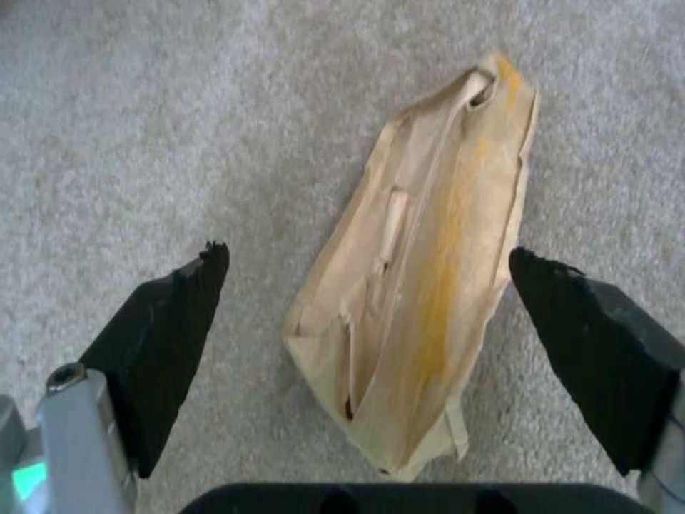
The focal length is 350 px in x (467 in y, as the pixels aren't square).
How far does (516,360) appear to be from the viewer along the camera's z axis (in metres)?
0.188

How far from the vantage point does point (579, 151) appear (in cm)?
21.5

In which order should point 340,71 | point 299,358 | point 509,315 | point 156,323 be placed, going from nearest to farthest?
point 156,323, point 299,358, point 509,315, point 340,71

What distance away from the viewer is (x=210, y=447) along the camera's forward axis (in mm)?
182

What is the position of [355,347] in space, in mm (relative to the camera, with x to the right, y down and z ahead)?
(4, 28, 144)

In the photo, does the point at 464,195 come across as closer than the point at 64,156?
Yes

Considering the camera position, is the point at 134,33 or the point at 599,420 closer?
the point at 599,420

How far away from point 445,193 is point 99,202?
0.693 feet

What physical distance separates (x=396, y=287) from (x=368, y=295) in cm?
1.4

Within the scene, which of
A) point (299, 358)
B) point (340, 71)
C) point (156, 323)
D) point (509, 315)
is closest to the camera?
point (156, 323)

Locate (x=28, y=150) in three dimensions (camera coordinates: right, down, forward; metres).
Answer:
(-0.213, -0.054, 0.228)

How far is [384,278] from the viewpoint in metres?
0.151

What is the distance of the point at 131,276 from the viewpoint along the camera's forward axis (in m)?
0.205

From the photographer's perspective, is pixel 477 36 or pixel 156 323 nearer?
pixel 156 323

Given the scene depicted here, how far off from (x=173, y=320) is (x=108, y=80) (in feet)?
0.724

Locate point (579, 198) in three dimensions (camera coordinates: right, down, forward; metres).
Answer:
(0.140, -0.028, 0.208)

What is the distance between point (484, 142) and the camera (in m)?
0.183

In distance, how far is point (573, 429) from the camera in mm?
179

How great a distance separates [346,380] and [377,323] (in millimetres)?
22

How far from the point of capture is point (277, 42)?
0.792 ft

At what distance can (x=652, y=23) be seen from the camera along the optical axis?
23.5 centimetres

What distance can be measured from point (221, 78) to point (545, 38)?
8.76 inches

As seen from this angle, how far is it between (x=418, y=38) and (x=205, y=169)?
0.158m
